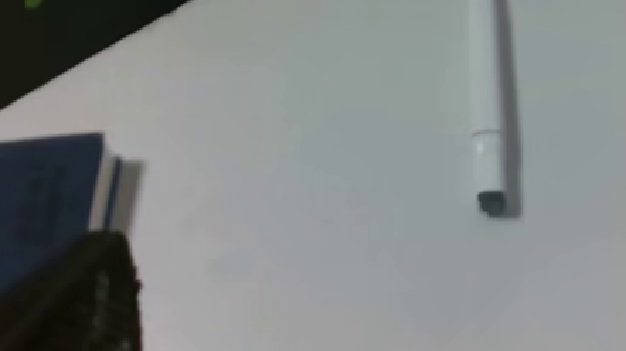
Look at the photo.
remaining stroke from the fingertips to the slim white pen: 11 inches
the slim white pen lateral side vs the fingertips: right
